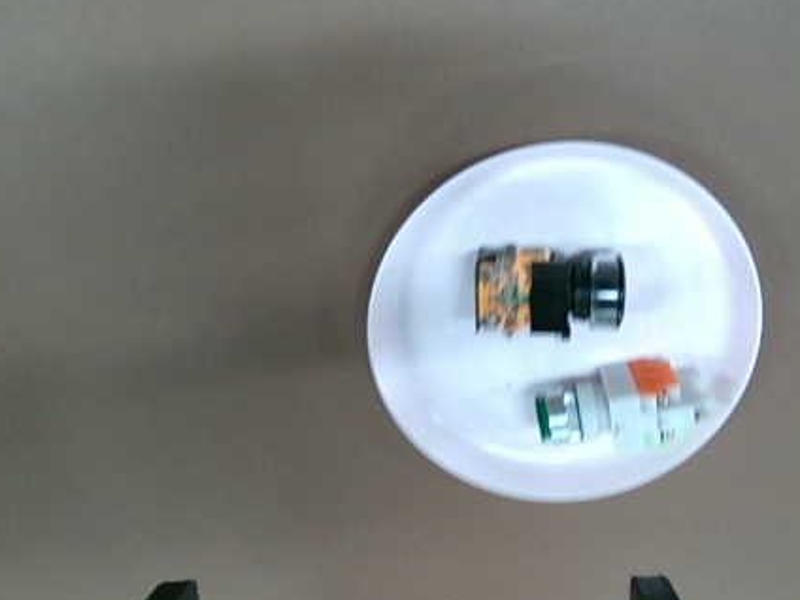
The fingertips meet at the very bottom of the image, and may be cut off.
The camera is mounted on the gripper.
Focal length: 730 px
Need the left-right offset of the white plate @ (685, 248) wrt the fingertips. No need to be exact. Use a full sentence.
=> Laterally, the white plate @ (685, 248) lies away from the gripper tips by 12 centimeters right.
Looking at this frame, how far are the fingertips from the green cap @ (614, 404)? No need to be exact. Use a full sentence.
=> The Euclidean distance from the gripper fingertips to the green cap @ (614, 404) is 20 centimeters.
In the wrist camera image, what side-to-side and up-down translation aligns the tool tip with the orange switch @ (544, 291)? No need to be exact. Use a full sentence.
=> The end effector points straight at the orange switch @ (544, 291) after shifting 5 centimeters right and 6 centimeters up.
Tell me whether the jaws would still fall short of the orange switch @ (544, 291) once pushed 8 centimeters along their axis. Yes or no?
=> yes
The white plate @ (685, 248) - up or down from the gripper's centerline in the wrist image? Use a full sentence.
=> In image space, the end effector points at the white plate @ (685, 248) after moving up.
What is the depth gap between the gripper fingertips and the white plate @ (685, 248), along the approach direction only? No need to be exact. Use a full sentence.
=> The approach depth from the fingertips to the white plate @ (685, 248) is about 19 centimeters.
